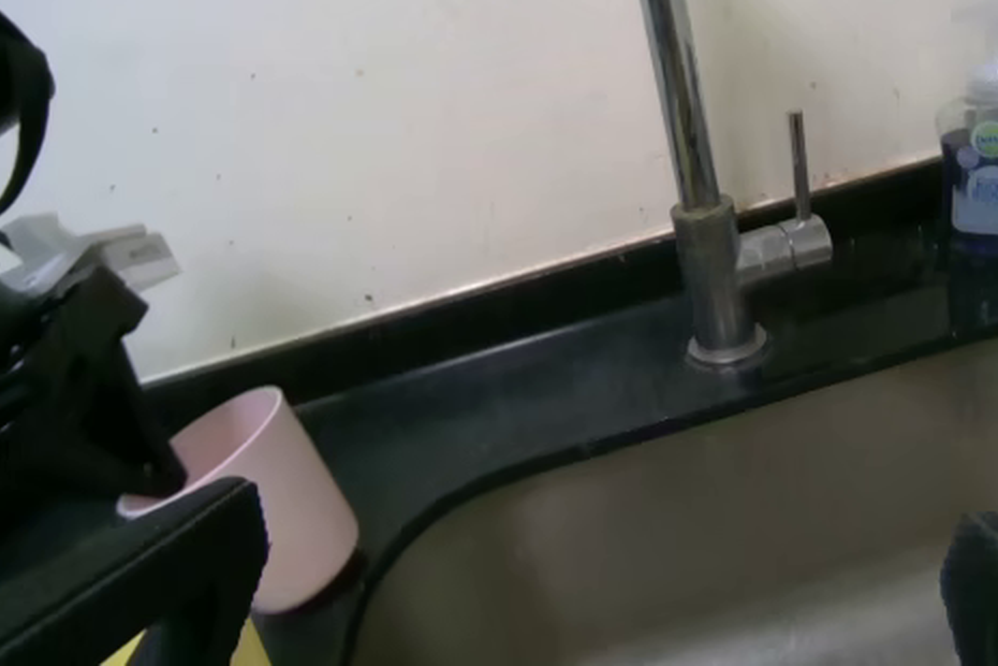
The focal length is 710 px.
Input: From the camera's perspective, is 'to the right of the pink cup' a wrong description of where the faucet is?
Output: no
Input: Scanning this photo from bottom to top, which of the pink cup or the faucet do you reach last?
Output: the faucet
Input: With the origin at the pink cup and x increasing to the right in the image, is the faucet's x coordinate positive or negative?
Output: positive
